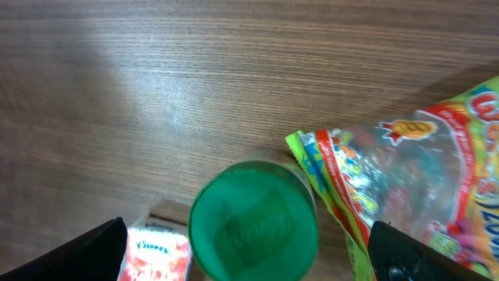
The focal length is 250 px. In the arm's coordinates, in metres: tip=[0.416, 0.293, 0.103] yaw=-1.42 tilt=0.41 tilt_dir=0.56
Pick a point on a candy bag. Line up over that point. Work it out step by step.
Candy bag: at (402, 171)
Spot straight below the gripper: (252, 219)
Error right in the picture ≈ 0.085 m
Error up in the picture ≈ 0.012 m
Picture right, in the arm's axes = (cos(yaw), sin(yaw)) = (cos(-1.42), sin(-1.42)) = (0.150, -0.989)
Picture up, in the arm's axes = (-sin(yaw), cos(yaw)) = (0.989, 0.150)
Move = error right × picture right + error up × picture up = 0.085 × (0.150, -0.989) + 0.012 × (0.989, 0.150) = (0.025, -0.082) m
Target = tip + move = (0.416, 0.293) + (0.025, -0.082) = (0.441, 0.211) m
Length of the move = √(0.025² + (-0.082)²) = 0.086 m
Lined up before moving (within 0.02 m)? 0.086 ≥ 0.02, so no
